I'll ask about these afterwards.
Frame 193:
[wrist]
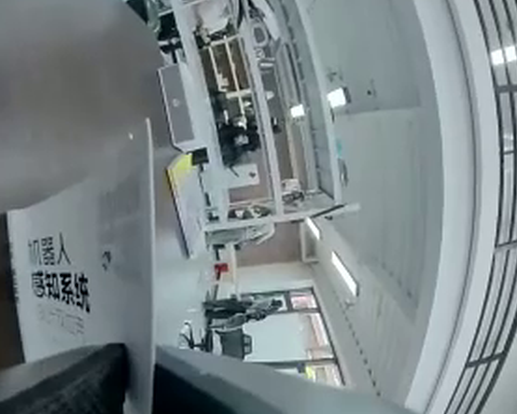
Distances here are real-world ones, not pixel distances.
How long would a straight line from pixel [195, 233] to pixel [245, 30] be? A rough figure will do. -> Approximately 157 centimetres.
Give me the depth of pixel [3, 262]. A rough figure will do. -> Approximately 15 centimetres.
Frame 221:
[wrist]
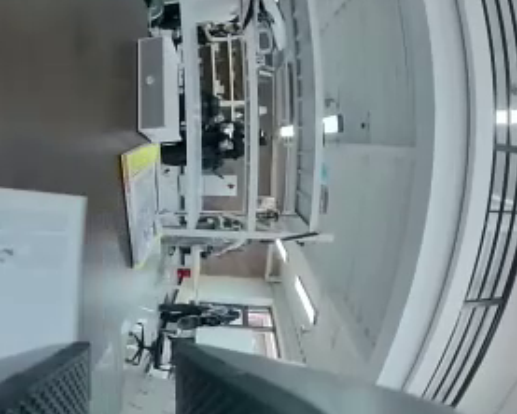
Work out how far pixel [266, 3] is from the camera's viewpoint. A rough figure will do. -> Approximately 168 centimetres.
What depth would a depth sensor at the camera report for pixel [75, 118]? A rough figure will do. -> Approximately 32 centimetres.
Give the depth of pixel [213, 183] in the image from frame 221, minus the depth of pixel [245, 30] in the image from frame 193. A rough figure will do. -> 379 centimetres.
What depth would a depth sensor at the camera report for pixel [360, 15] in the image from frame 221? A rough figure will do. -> Approximately 310 centimetres.
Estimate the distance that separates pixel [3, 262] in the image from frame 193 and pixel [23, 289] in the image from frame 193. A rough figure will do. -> Approximately 3 centimetres.
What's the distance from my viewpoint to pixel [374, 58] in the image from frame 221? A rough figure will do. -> Approximately 306 centimetres.
